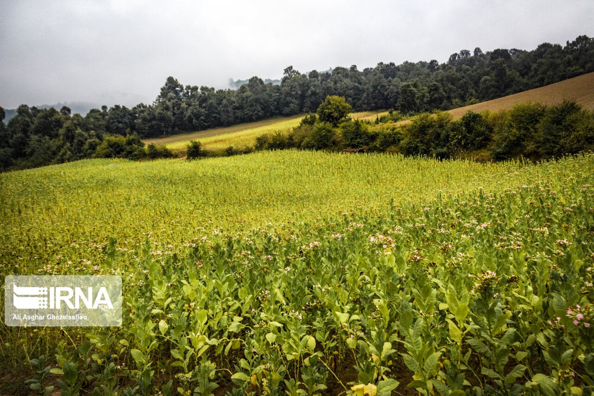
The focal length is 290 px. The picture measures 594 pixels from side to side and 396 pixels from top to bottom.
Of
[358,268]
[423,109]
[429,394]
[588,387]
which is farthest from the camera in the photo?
[423,109]

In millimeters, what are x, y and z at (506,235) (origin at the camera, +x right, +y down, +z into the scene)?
(3439, 616, 4781)

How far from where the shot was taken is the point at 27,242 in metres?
7.94

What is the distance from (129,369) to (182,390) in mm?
1174

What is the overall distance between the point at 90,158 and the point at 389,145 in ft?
140

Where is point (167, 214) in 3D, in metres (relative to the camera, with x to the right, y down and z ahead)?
(-5.25, 0.68, 11.85)

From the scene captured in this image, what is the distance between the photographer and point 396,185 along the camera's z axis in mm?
15555

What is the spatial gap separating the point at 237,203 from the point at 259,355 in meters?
11.7

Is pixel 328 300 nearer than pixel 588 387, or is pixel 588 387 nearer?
pixel 588 387

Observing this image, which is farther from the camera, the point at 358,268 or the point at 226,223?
the point at 226,223

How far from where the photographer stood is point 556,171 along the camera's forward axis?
11.1m

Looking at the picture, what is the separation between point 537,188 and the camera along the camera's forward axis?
7969 mm

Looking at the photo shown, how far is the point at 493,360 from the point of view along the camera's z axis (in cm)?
216

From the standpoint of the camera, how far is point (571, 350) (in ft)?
5.71

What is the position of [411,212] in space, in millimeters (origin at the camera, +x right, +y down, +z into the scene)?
(3157, 408, 8023)

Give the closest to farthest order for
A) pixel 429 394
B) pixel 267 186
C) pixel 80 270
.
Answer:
1. pixel 429 394
2. pixel 80 270
3. pixel 267 186

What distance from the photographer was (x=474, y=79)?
59.5 meters

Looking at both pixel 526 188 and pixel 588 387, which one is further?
pixel 526 188

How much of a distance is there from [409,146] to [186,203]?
1905 centimetres

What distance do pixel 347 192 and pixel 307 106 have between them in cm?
6293

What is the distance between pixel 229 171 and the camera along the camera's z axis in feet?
76.9

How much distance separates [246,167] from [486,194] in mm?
18799

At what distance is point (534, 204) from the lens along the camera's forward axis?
6512 mm
